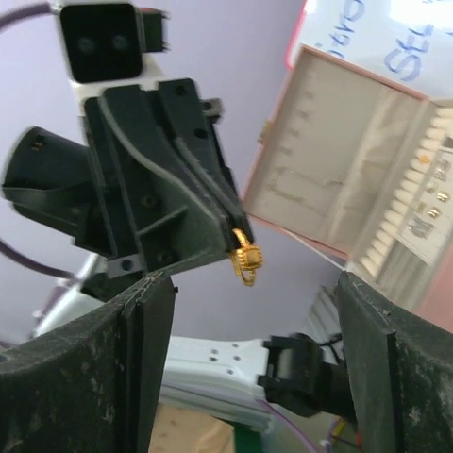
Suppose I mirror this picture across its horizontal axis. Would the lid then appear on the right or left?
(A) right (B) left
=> A
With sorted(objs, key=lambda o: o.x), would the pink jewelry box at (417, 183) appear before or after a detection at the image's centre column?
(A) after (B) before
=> A
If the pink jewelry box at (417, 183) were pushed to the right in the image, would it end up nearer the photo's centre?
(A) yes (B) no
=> B
